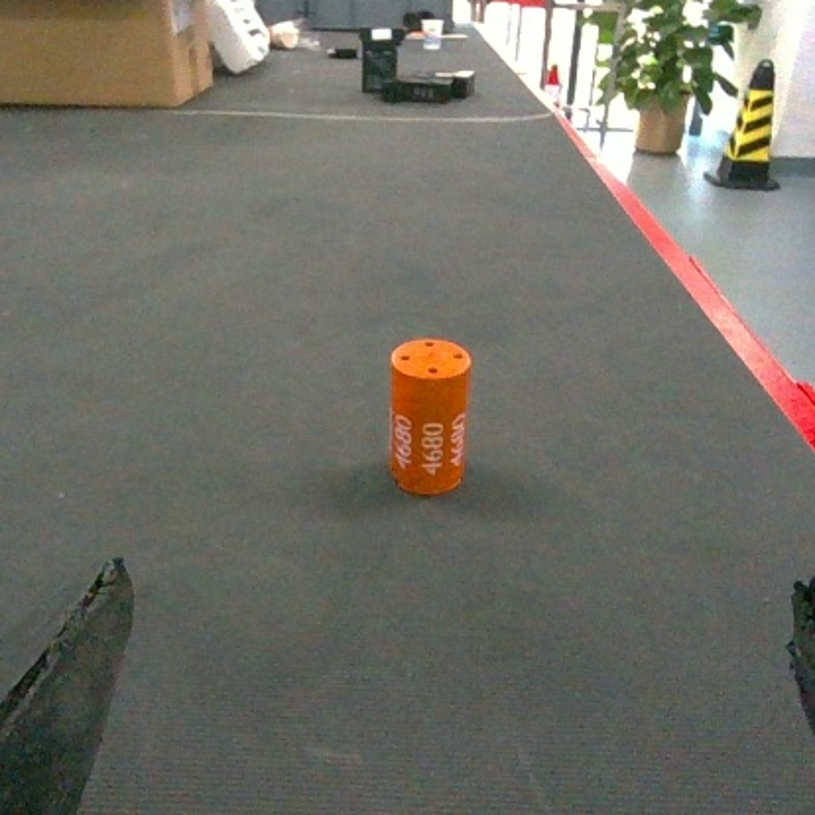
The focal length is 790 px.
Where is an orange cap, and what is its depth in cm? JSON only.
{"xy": [432, 416], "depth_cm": 43.2}
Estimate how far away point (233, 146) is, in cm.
124.2
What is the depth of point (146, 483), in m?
0.466
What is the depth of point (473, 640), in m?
0.362
